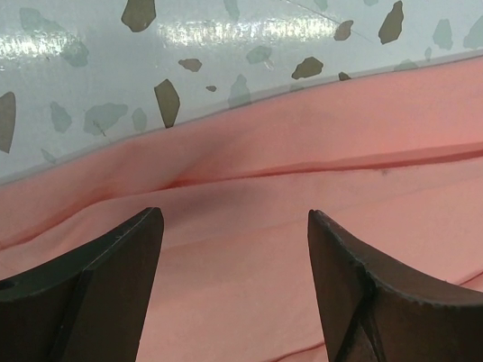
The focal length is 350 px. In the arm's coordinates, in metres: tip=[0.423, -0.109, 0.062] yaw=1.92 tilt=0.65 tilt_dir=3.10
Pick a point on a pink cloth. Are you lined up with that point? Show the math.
Pink cloth: pixel (419, 158)
Going straight down, the gripper lands at: (213, 181)
Gap right in the image ≈ 0.139 m
Gap up in the image ≈ 0.003 m
Image right, in the arm's axes = (cos(yaw), sin(yaw)) = (cos(1.92), sin(1.92)) = (-0.342, 0.940)
Image up, in the arm's axes = (-sin(yaw), cos(yaw)) = (-0.940, -0.342)
Move = gap right × image right + gap up × image up = 0.139 × (-0.342, 0.940) + 0.003 × (-0.940, -0.342) = (-0.050, 0.130) m
Goal = tip + move = (0.423, -0.109) + (-0.050, 0.130) = (0.373, 0.021) m
Length of the move = √((-0.050)² + 0.130²) = 0.139 m
Lined up (within 0.02 m)? 0.139 ≥ 0.02, so no
